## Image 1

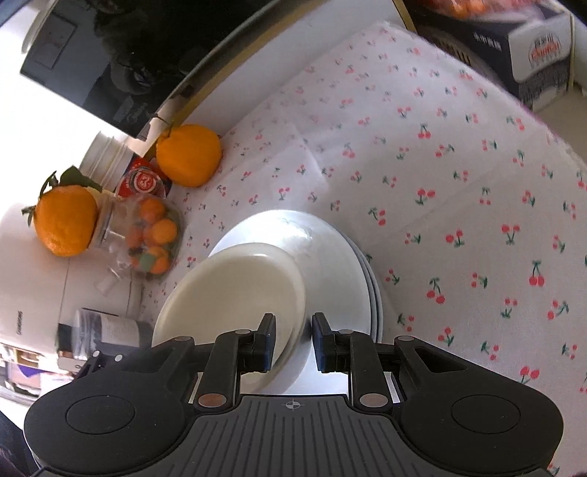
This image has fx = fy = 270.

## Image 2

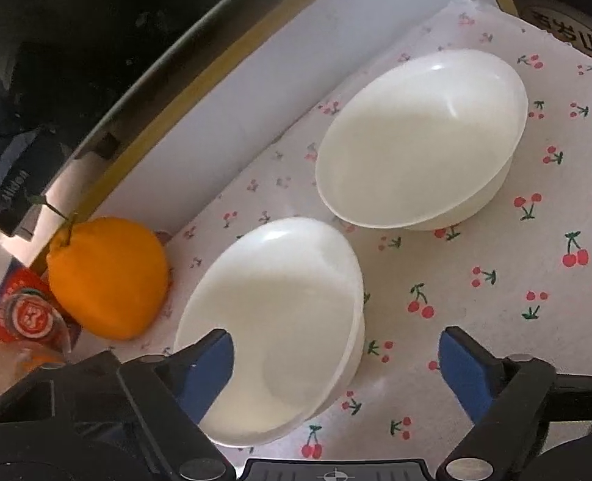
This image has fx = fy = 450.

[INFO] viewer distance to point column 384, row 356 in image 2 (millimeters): 202
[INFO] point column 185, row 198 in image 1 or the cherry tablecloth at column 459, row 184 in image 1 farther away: point column 185, row 198 in image 1
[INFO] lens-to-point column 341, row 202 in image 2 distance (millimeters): 219
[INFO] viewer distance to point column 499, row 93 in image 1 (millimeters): 168
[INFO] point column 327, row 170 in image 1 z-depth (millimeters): 257
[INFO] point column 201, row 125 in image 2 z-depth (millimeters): 351
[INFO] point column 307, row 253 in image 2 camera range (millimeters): 223
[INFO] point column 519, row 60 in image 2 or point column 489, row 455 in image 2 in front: point column 489, row 455 in image 2
